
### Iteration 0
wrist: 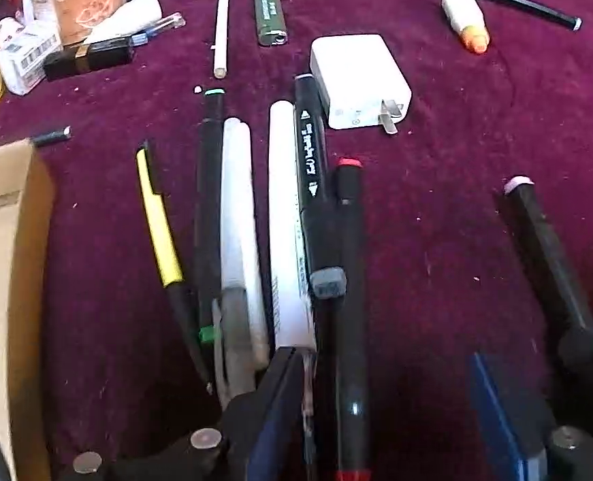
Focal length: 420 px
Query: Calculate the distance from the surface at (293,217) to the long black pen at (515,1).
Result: 348 mm
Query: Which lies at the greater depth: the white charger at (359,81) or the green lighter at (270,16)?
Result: the green lighter
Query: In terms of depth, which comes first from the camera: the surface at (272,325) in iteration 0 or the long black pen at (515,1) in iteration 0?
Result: the surface at (272,325) in iteration 0

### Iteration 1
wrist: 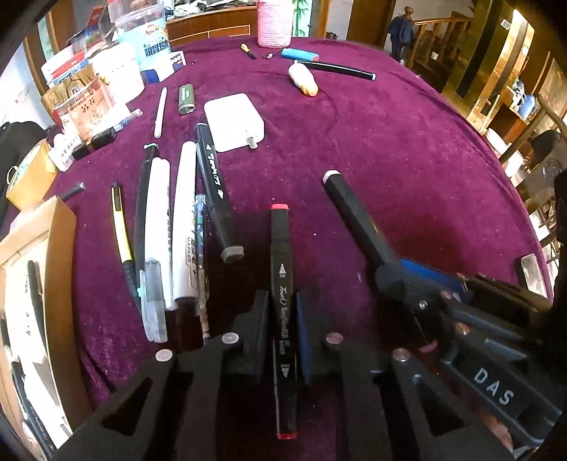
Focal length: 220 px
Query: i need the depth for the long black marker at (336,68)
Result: 281 mm
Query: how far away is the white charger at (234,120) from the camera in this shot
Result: 166 mm
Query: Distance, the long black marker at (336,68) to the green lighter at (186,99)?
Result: 252 mm
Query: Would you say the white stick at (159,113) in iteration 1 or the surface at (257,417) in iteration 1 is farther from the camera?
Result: the white stick at (159,113) in iteration 1
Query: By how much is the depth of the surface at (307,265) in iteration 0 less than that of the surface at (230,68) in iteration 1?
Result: 118 mm
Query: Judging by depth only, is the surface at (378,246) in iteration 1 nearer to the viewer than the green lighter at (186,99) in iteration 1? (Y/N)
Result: Y
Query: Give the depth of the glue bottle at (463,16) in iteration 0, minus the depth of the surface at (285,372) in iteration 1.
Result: 184 mm
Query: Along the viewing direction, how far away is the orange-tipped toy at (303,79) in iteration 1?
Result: 228 mm
